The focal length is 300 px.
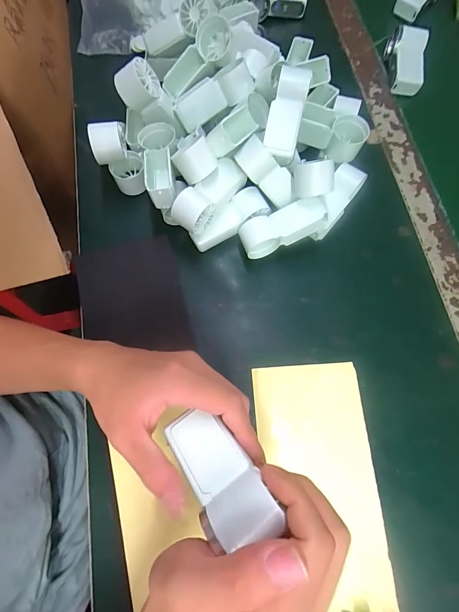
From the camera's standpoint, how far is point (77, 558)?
342 millimetres

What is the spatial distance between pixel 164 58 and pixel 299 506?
51.1cm

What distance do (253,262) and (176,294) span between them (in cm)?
9.8

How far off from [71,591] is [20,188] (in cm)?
43.4

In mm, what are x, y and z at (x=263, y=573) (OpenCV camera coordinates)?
(15, 117, 132)

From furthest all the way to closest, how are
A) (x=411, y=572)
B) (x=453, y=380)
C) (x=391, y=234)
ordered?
(x=391, y=234) → (x=453, y=380) → (x=411, y=572)

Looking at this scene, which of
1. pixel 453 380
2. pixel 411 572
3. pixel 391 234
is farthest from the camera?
pixel 391 234

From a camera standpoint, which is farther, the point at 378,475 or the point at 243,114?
the point at 243,114

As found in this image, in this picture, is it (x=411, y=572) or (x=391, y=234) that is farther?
(x=391, y=234)

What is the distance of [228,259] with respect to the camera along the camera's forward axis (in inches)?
14.08

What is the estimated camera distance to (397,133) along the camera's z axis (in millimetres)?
409

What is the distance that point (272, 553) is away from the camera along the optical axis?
0.135m

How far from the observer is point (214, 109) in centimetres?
35.1

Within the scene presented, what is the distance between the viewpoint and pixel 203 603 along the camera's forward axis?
0.137m

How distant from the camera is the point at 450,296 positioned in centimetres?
34.6

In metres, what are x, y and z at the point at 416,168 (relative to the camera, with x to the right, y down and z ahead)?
(0.245, -0.180, 0.396)

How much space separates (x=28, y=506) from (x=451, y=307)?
0.470m

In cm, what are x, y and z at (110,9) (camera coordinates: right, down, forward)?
(-16.6, -41.4, 42.3)

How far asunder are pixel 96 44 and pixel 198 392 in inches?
21.54

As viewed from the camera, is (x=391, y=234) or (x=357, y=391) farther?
(x=391, y=234)

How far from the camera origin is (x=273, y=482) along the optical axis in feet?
0.577

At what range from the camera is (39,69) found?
0.348 m

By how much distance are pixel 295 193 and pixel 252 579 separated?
328 millimetres
